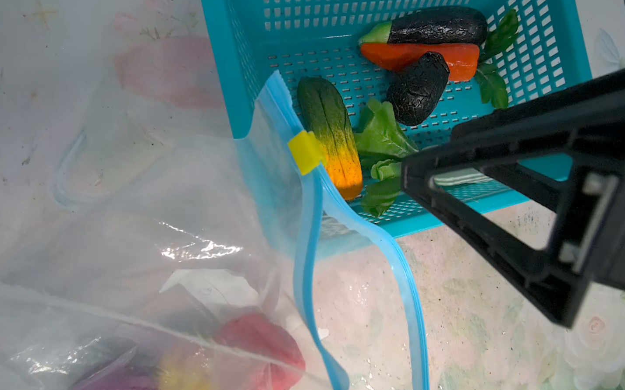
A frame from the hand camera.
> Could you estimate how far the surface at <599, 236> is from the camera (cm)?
roughly 7 centimetres
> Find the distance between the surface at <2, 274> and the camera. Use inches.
roughly 11 inches
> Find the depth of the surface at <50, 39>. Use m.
roughly 0.34 metres
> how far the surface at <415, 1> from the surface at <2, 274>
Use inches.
roughly 19 inches
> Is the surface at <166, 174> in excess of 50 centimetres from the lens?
nope
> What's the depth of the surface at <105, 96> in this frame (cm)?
roughly 33 centimetres
